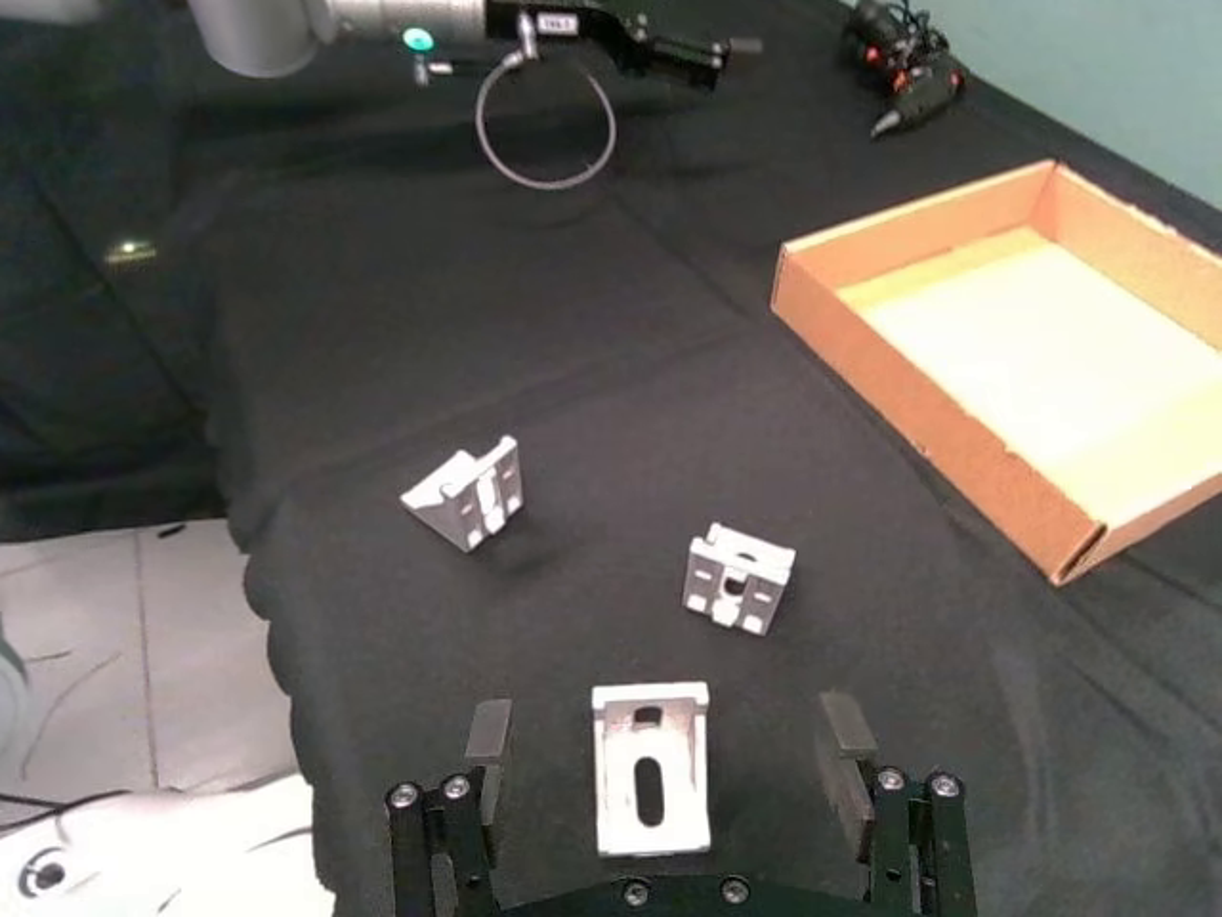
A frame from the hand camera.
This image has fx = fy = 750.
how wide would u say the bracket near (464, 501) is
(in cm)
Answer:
4.6 cm.
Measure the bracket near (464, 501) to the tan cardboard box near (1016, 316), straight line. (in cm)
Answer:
32.2 cm.
